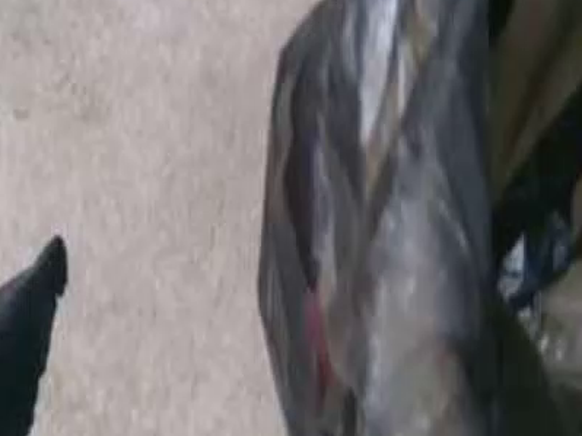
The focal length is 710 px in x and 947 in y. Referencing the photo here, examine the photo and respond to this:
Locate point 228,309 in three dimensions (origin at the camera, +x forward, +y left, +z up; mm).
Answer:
(338, 30, -33)

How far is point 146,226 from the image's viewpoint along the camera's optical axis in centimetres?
35.3

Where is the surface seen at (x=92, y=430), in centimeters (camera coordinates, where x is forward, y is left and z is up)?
(31.6, 8.9, -7.1)

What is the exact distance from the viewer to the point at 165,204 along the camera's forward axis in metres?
0.358

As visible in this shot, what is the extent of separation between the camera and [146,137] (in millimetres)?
372

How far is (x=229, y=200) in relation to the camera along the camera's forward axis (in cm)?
35.9

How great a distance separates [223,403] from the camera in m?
0.322

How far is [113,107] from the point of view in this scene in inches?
14.85

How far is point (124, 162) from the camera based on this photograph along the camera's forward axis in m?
0.366

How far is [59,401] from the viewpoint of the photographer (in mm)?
321

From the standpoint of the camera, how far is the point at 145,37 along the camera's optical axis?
39.3 cm

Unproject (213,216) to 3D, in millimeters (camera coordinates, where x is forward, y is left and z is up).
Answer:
(355, 39, 0)
